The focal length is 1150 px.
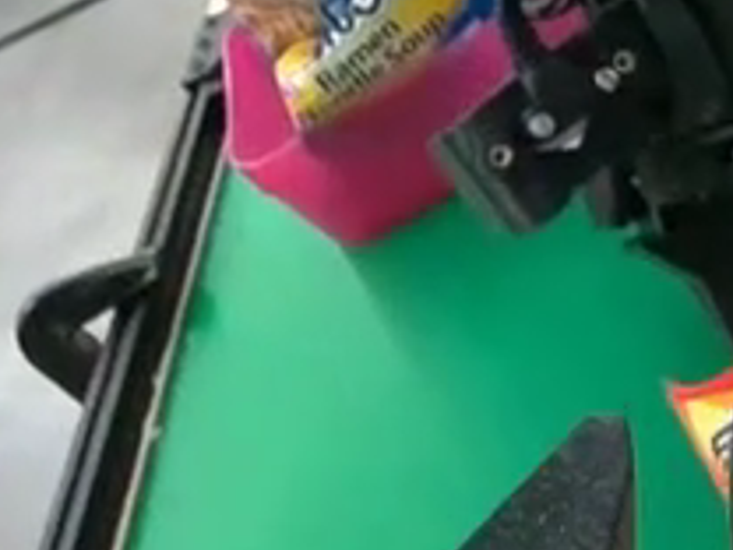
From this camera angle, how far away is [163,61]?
2.904 meters

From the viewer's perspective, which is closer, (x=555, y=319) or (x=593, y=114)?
(x=593, y=114)

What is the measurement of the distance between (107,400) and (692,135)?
0.321 metres

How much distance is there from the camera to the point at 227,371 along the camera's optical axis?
51.3cm

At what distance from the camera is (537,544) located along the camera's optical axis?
7.6 cm

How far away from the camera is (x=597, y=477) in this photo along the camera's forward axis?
0.289 feet

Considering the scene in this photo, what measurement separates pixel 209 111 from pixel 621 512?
1.923ft

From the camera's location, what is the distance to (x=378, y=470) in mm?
424

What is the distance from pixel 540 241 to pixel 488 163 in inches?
7.57

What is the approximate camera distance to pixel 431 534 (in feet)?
1.286

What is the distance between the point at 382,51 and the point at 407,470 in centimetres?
15.8

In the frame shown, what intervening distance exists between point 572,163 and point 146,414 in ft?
1.020

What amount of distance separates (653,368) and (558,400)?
3.7cm

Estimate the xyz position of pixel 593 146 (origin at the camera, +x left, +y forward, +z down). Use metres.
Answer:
(-0.053, 0.260, -0.030)

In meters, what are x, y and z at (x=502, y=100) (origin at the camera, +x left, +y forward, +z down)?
(-0.032, 0.260, -0.040)

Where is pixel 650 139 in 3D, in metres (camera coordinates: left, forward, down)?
(-0.069, 0.268, -0.033)

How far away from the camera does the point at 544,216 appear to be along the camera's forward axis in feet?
0.859

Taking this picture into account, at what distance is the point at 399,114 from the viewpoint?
18.18 inches

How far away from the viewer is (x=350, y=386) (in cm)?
46.2
